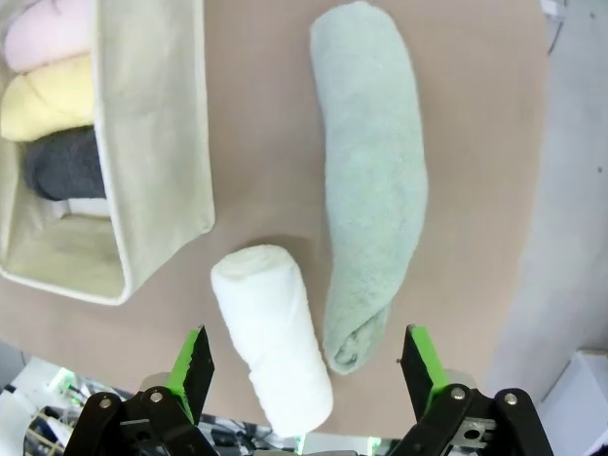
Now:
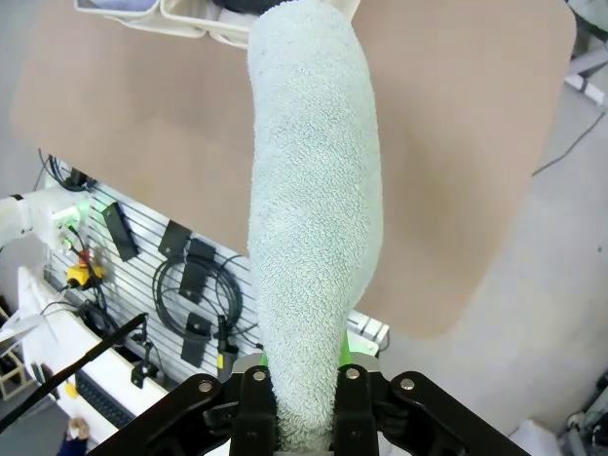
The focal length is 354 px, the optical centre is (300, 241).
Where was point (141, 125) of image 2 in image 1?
[69, 322]
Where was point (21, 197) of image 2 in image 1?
[13, 387]
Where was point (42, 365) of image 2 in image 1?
out of view
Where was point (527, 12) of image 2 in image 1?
[465, 21]
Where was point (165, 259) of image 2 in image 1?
hidden
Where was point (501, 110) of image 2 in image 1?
[461, 204]
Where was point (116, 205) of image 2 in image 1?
hidden
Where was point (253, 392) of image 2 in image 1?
on the gripper
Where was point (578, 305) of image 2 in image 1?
[593, 232]
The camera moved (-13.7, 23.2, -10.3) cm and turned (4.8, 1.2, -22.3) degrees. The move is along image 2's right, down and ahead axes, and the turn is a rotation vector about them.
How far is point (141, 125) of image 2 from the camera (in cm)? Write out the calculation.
In image 1: (69, 322)
Lens distortion: too large to triangulate
Depth ≈ 58.6 cm
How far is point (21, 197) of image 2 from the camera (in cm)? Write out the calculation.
In image 1: (13, 387)
Lens distortion: too large to triangulate
Depth ≈ 70.9 cm
